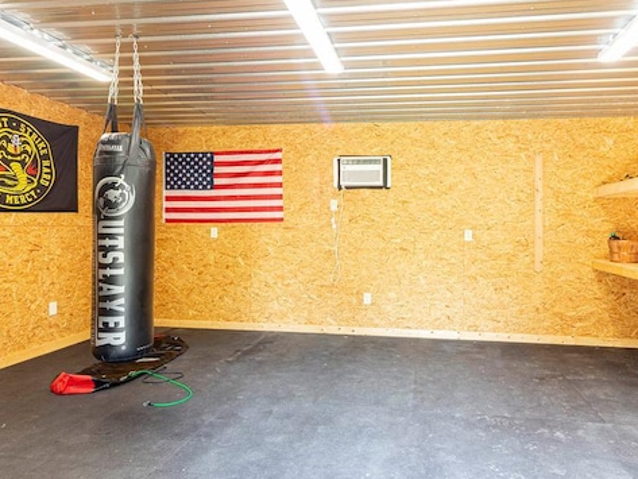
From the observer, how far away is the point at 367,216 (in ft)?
20.8

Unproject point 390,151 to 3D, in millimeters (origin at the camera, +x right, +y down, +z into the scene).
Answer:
(961, -1175, 6294)

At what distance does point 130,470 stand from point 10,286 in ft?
10.4

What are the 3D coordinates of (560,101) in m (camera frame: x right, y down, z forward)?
(2.66, -1.51, 5.18)

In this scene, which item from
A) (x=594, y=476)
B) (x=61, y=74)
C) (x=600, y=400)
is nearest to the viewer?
(x=594, y=476)

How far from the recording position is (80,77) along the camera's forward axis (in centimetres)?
462

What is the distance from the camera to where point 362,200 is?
6.36 m

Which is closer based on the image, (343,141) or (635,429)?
(635,429)

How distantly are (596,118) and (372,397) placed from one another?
179 inches

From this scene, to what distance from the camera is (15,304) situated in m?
4.90

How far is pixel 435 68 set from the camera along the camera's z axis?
4.20m

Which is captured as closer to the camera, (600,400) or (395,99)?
(600,400)

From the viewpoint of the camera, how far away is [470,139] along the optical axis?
6.11m

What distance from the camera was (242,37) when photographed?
3.61 m

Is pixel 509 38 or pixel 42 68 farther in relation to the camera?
pixel 42 68

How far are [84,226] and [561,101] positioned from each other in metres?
5.86

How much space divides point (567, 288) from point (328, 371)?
3.37 metres

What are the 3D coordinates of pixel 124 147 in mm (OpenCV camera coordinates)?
(-1464, -687, 3503)

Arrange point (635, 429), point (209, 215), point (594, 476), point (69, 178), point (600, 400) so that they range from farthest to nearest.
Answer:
point (209, 215) > point (69, 178) > point (600, 400) > point (635, 429) > point (594, 476)

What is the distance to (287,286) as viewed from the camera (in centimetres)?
650

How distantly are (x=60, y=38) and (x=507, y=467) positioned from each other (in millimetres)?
4408

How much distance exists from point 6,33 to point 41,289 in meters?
3.00

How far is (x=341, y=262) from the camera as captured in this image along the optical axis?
639 centimetres
